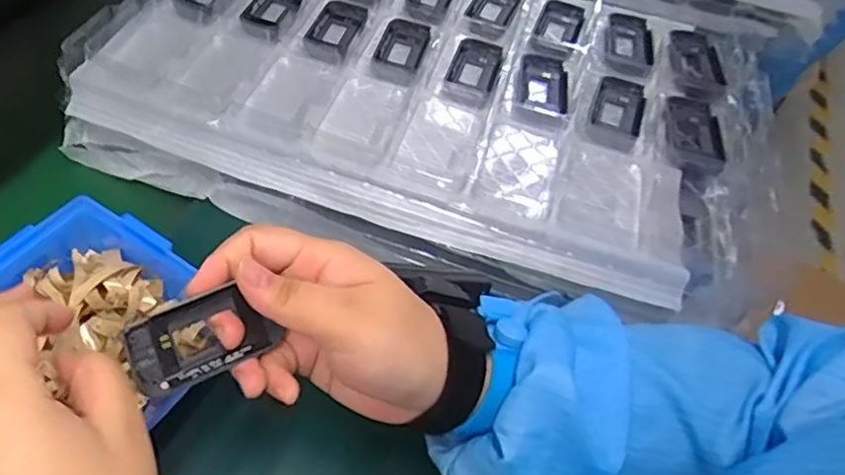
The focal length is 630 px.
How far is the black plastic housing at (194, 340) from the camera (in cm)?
29.6
